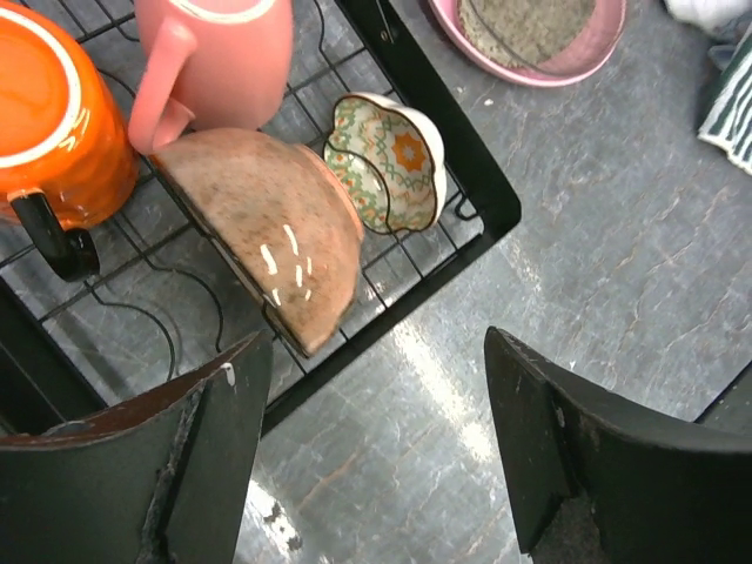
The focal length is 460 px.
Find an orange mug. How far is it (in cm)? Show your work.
Location: (68, 170)
Edge pixels: (68, 35), (68, 280)
Apparent size = 280 − 35 = 245 px
True size ≈ 11.3 cm
Depth = focal length × true size ÷ apparent size = 460 × 11.3 ÷ 245 = 21.2 cm
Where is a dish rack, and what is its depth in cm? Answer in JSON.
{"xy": [87, 346], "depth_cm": 28.6}
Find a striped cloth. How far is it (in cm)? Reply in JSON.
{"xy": [726, 126], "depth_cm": 44.1}
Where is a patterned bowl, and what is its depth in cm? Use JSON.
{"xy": [382, 149], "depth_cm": 32.7}
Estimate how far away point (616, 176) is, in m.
0.425
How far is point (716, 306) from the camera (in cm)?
45.1
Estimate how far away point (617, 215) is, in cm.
42.2
